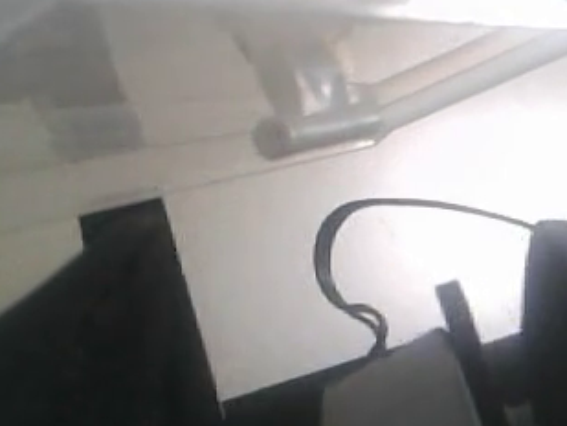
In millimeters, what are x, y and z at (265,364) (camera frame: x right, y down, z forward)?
(-7, 59, 371)

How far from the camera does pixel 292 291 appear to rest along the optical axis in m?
0.40

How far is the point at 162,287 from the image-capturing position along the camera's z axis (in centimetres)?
11.7

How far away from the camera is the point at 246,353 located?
1.201ft

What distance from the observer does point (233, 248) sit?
38.8 centimetres

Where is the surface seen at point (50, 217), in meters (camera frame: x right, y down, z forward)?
(-0.080, 0.001, 0.326)

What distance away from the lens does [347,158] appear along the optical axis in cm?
48.5

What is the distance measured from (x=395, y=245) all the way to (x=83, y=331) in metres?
0.40

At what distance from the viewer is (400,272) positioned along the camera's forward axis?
47.4 cm

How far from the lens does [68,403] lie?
0.09 m

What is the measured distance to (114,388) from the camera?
10.0cm

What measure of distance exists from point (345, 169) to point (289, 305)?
0.11 metres

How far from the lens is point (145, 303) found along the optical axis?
109 mm

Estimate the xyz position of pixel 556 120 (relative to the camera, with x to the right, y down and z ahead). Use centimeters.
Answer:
(24.3, -8.1, 78.5)
